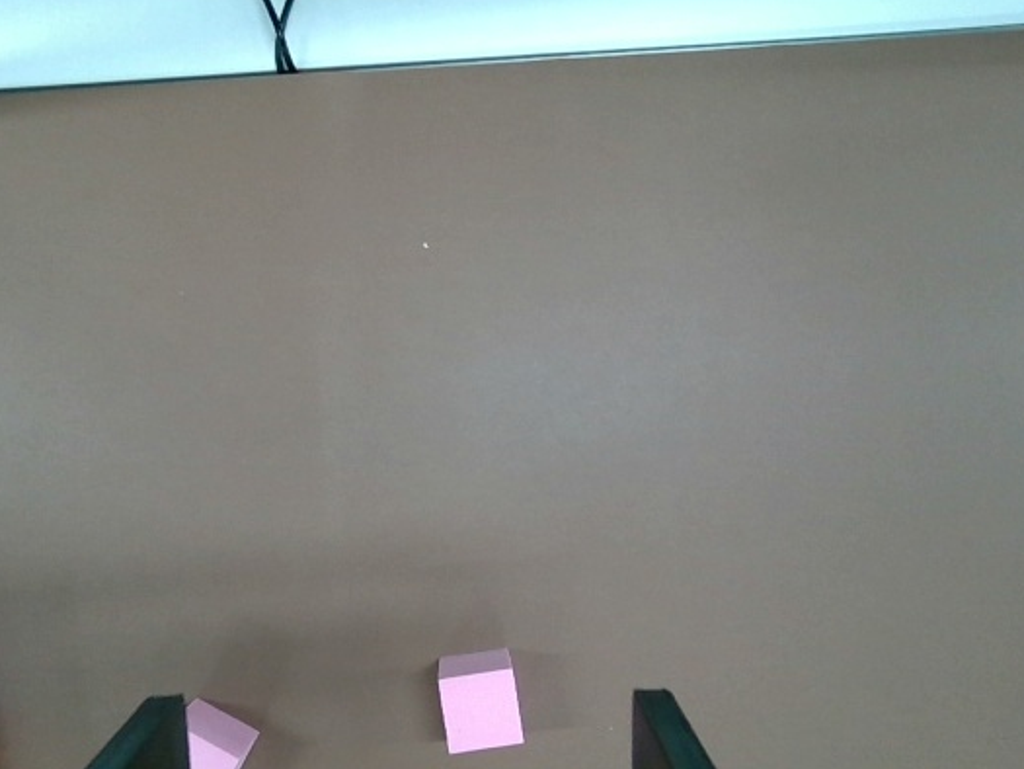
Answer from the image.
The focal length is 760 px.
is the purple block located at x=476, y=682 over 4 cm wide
yes

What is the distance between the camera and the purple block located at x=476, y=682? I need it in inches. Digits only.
23.5

